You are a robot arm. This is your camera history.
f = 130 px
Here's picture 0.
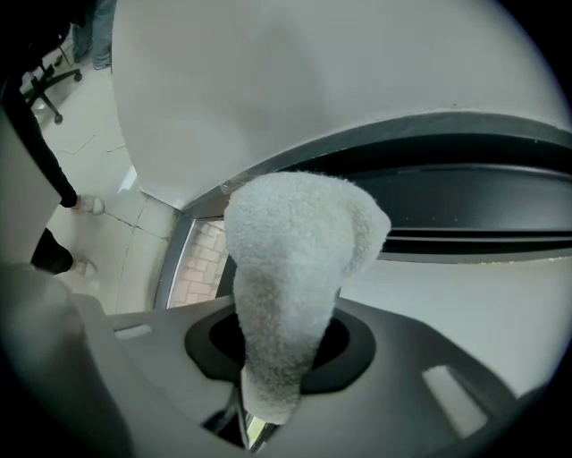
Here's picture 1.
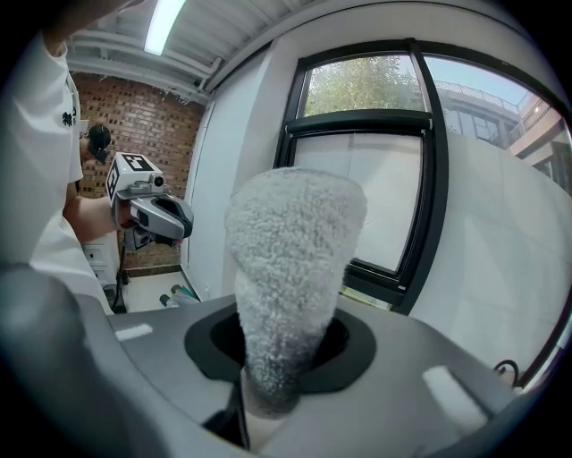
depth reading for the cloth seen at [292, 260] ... 6 cm.
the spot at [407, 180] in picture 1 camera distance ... 44 cm.
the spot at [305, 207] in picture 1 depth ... 6 cm.
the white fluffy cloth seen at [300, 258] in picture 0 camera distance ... 6 cm.
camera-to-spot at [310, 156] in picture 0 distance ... 11 cm.
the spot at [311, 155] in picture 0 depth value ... 11 cm.
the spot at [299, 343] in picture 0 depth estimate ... 6 cm.
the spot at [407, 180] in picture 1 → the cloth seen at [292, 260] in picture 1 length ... 67 cm.
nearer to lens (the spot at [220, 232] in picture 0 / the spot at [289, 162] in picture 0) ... The spot at [289, 162] in picture 0.
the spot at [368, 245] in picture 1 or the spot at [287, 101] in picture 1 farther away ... The spot at [287, 101] in picture 1.
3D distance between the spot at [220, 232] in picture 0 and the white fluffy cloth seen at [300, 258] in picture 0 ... 107 cm.
